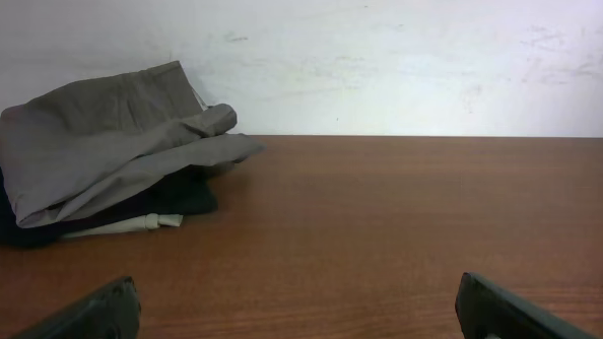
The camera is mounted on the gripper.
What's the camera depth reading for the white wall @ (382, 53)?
Close to 58 cm.
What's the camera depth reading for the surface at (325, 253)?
Close to 36 cm.
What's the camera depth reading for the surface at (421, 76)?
Close to 60 cm.
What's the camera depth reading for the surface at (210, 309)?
Close to 29 cm.
